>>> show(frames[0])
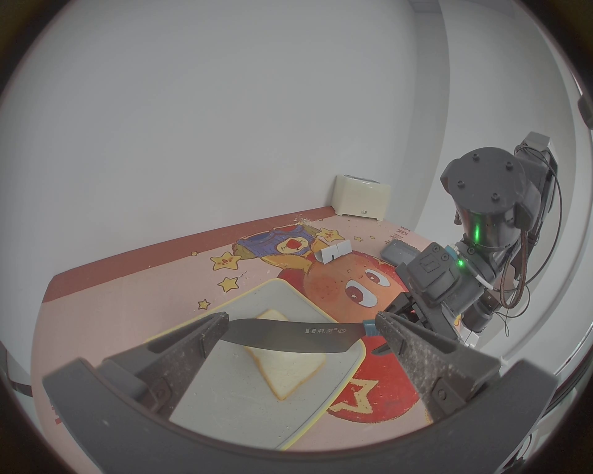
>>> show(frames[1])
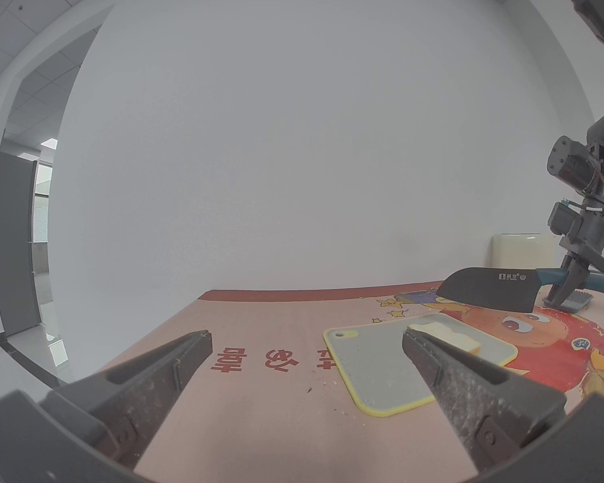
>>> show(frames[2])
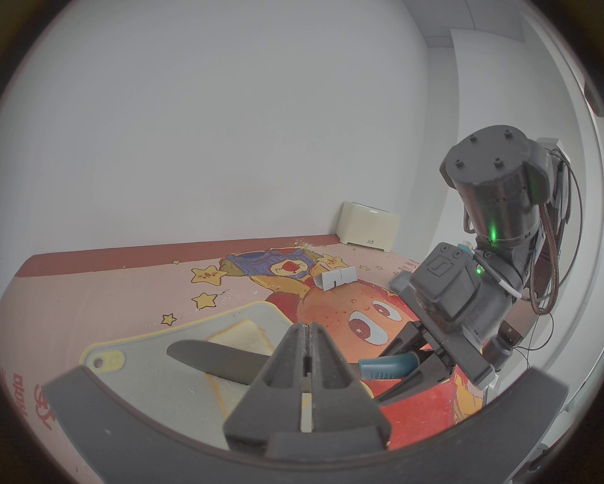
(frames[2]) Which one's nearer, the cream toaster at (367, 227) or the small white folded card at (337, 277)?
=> the small white folded card
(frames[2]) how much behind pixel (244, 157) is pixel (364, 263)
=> roughly 10.8 cm
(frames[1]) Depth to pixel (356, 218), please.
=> roughly 63.9 cm
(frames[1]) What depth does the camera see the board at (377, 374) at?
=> roughly 22.4 cm
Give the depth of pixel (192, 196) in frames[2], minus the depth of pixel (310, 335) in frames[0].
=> 18.2 cm
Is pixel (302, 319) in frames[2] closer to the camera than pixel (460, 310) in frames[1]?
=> yes
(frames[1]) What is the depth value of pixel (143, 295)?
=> roughly 60.6 cm
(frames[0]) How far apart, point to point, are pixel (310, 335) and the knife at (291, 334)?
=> roughly 2.0 cm
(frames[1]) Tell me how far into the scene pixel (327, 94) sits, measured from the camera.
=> roughly 60.9 cm
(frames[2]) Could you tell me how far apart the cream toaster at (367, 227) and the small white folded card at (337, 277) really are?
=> roughly 36.6 cm
